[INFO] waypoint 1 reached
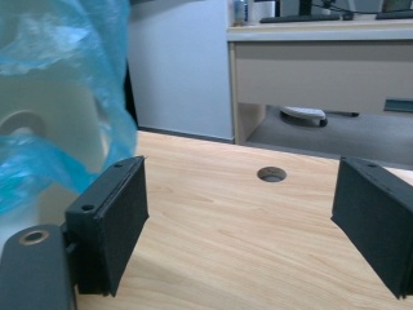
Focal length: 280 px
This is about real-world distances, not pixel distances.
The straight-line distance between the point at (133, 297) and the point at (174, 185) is 20.6 centimetres.
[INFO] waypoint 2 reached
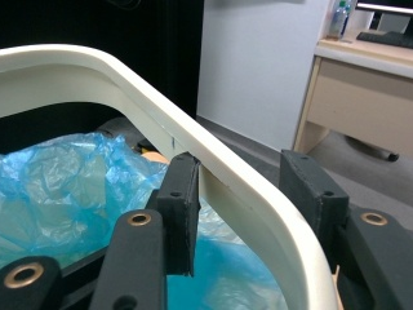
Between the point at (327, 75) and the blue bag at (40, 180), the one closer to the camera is the blue bag at (40, 180).
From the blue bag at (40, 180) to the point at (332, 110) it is 146.3 centimetres.
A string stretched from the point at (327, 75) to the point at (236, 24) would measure 56.6 centimetres.
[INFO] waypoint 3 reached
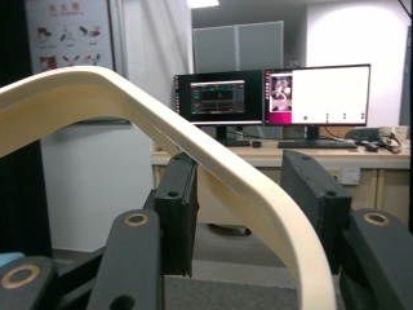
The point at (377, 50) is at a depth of 352.7 centimetres.
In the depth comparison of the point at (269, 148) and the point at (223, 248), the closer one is the point at (269, 148).
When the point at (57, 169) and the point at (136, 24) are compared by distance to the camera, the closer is the point at (136, 24).
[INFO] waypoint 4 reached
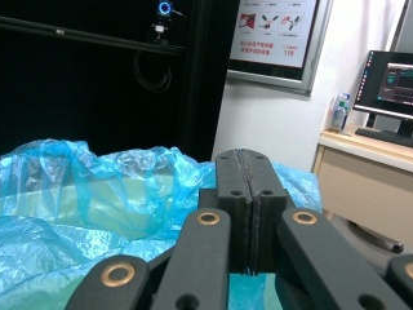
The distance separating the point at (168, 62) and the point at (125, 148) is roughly 54.6 centimetres.
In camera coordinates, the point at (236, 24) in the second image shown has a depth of 152.5 centimetres.
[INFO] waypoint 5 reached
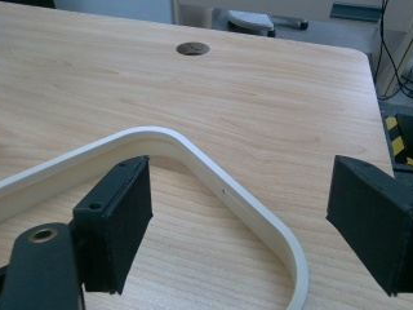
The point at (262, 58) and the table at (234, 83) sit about 8.3 centimetres from each other.
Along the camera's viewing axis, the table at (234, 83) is 34.2 centimetres out.
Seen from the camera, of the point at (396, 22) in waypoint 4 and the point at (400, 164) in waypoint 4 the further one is the point at (396, 22) in waypoint 4.
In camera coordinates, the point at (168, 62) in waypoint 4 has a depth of 161.8 centimetres.
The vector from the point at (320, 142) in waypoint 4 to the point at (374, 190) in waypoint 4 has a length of 34.6 centimetres.
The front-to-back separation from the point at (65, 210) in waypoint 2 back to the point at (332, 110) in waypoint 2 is 124.1 centimetres.
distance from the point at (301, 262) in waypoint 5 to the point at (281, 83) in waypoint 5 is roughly 24.8 centimetres
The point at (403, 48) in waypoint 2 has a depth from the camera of 125.5 centimetres.
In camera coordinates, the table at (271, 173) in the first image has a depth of 47.8 centimetres.
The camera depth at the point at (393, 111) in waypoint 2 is 120.9 centimetres.
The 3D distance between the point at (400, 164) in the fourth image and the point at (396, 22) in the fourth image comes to 117.9 centimetres.
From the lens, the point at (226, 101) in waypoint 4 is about 184.7 centimetres away.
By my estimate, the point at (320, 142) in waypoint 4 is 145.9 centimetres from the camera.
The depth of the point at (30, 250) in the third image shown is 158.7 centimetres.
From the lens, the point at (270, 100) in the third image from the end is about 174.4 centimetres away.
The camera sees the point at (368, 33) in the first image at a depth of 118.3 centimetres.
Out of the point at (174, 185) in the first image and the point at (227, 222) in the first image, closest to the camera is the point at (227, 222) in the first image.
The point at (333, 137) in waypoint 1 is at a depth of 182.3 centimetres.
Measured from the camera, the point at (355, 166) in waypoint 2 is 170.6 centimetres away.
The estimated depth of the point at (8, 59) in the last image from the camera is 38.9 centimetres.
